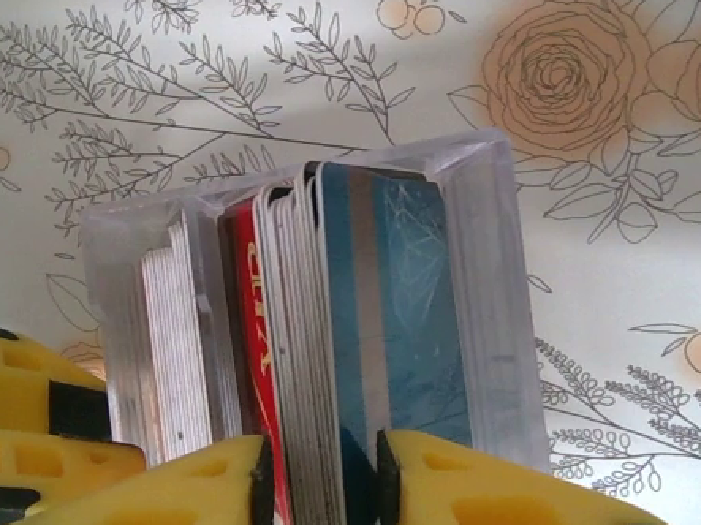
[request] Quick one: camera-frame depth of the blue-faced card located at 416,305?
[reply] 0.109m.
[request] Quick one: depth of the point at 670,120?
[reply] 0.154m.
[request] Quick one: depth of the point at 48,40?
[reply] 0.197m.
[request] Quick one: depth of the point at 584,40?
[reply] 0.158m.
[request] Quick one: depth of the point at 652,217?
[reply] 0.157m.
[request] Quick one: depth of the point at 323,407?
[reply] 0.093m.
